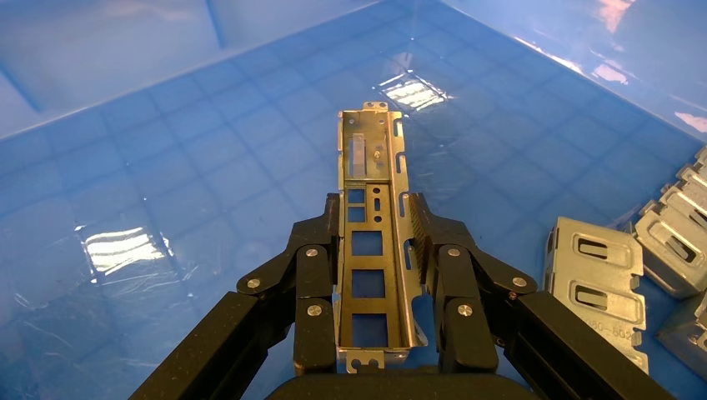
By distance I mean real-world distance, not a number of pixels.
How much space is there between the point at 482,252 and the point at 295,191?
0.118m

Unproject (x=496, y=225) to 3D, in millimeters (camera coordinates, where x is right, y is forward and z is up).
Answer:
(76, 194, -11)

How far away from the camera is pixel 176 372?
0.076 metres

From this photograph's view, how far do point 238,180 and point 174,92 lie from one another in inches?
4.01

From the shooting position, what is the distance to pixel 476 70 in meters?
0.273

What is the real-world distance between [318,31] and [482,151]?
177 mm

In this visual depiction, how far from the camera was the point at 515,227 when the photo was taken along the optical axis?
0.193 m

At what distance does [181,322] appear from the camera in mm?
165

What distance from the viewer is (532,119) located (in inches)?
9.51

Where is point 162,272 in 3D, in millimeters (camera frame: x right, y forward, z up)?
(-96, 180, -34)

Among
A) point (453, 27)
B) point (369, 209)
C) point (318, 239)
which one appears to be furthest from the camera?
point (453, 27)

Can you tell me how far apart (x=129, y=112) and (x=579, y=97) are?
1.032 ft

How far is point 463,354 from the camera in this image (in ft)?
0.262

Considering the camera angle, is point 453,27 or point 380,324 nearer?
point 380,324

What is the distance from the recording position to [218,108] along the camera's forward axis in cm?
24.9

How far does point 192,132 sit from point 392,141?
135 mm

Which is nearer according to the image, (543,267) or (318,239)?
(318,239)

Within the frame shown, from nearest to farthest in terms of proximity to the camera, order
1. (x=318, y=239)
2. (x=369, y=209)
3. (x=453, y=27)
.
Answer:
(x=318, y=239)
(x=369, y=209)
(x=453, y=27)

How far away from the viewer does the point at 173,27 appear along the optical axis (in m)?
0.246

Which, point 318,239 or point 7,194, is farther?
point 7,194

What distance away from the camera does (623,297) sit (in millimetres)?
149

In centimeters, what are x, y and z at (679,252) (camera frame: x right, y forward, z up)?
(14.7, 16.3, -2.2)

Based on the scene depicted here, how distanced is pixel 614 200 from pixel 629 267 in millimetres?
61
